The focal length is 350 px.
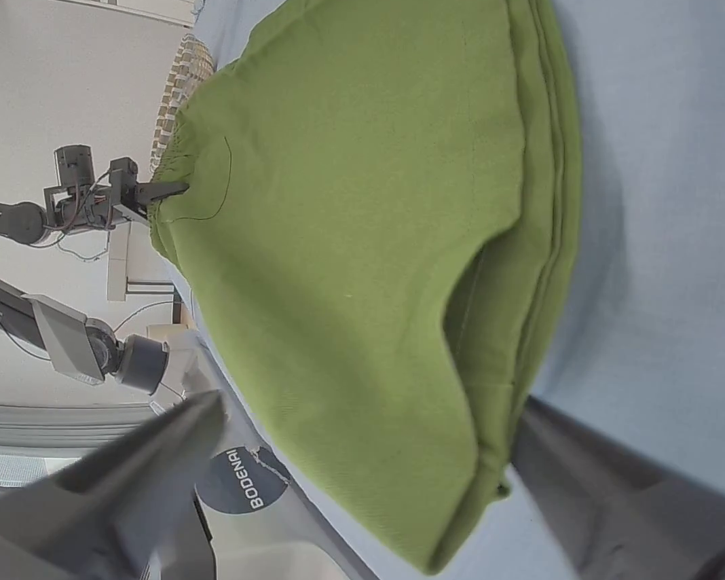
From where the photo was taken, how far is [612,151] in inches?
3.29

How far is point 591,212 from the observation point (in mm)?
91

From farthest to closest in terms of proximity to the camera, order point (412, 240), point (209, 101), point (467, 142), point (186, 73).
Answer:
1. point (186, 73)
2. point (209, 101)
3. point (412, 240)
4. point (467, 142)

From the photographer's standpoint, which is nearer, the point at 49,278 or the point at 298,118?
the point at 298,118

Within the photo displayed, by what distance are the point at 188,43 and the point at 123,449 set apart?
637mm

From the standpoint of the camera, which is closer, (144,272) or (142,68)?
(142,68)

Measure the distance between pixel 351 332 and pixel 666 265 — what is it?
123mm

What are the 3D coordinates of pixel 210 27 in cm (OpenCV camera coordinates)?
(-38.7, -64.6, 67.8)

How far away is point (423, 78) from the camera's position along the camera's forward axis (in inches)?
5.14

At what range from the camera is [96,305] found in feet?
9.505

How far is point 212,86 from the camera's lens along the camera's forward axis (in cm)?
31.1

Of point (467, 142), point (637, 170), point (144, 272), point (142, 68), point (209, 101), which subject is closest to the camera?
point (637, 170)

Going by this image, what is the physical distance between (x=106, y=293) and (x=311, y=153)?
3583 millimetres

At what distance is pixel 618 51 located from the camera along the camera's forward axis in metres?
0.075

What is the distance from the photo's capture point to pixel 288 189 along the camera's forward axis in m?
0.233

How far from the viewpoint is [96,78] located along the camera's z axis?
2.170 meters

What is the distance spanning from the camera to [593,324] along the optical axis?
3.67 inches

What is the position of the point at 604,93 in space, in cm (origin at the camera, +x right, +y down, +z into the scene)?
(7.4, -5.5, 8.2)

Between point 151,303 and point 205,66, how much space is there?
11.182 ft

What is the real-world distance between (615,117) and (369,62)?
0.123m

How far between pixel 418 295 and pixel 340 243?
6.4 centimetres

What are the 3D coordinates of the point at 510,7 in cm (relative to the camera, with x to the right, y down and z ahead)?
(5.3, -9.4, 9.1)

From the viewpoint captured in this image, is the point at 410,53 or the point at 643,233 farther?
the point at 410,53
